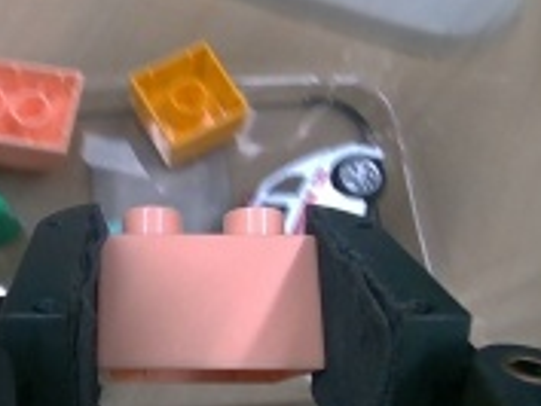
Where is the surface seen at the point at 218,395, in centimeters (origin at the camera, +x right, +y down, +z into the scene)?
(-1.8, 6.6, 22.6)

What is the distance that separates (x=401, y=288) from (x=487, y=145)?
214mm

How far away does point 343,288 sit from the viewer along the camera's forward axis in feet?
0.305

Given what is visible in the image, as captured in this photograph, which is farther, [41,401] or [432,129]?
[432,129]

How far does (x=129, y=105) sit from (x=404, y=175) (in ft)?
0.362

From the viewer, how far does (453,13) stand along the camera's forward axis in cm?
29.1

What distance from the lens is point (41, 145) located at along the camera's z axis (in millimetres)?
215

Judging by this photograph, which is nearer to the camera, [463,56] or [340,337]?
[340,337]

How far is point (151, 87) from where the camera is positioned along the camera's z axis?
240 millimetres

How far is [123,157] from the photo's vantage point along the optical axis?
0.248m

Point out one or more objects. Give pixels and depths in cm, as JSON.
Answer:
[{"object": "salmon-pink two-stud brick", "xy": [203, 303], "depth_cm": 10.0}, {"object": "yellow-orange brick", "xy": [191, 102], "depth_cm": 24.4}, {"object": "small white toy car", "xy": [325, 175], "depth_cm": 21.8}, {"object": "orange-pink brick", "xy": [7, 108], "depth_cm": 22.0}]

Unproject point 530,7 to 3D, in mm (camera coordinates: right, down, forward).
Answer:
(109, -84, 315)

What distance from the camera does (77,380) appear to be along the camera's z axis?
74 millimetres

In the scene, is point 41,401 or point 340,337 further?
point 340,337

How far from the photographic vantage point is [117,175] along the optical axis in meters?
0.245

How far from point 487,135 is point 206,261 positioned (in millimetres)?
210

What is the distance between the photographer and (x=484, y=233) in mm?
270

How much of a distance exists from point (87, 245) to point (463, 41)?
0.771 feet
